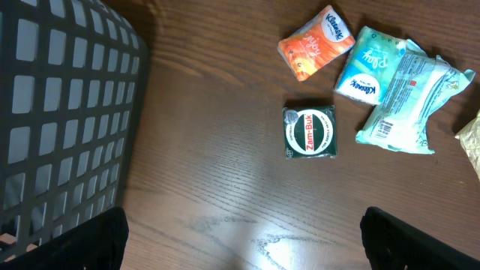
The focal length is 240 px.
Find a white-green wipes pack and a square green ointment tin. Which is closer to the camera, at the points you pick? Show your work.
White-green wipes pack: pixel (427, 81), depth ≈ 25.3 cm
Square green ointment tin: pixel (309, 122), depth ≈ 29.4 cm
Compare the depths: 25.3 < 29.4
Closer: white-green wipes pack
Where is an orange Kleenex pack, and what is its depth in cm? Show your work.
Pixel: (322, 40)
Edge pixels: (287, 62), (344, 23)
Size in the image = √((344 - 287)² + (62 - 23)²) = 69 px
True size ≈ 7.4 cm
Distance = focal length × true size / size in the image = 240 × 7.4 / 69 = 25.7 cm
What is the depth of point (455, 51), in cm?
27.8
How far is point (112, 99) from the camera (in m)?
0.260
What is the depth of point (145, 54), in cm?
31.5
